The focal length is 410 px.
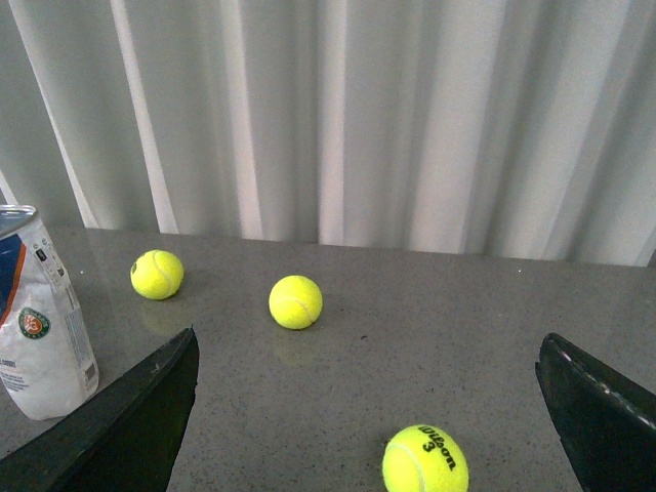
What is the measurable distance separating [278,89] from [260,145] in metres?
0.086

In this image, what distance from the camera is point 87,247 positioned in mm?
689

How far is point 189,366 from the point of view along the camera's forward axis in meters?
0.093

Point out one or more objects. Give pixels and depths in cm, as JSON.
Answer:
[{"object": "can", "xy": [40, 321], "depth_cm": 33.7}]

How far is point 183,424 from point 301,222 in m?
0.655

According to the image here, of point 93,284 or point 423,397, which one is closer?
point 423,397

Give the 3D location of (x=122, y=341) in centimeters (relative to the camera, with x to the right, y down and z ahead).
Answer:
(-25.4, 11.2, 50.0)

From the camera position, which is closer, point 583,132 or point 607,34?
point 607,34

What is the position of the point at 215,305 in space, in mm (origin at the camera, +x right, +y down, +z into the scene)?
(-155, 76, 563)

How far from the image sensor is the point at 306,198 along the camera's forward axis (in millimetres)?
712

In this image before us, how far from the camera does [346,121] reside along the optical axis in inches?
23.25

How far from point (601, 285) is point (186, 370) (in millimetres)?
698

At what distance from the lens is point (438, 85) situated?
57.5cm

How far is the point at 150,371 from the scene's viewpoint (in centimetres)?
8.1

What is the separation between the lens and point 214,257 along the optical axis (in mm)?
672

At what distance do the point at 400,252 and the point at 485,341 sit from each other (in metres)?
0.230

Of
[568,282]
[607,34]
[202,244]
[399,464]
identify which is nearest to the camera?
[399,464]

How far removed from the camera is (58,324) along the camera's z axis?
34.8 cm
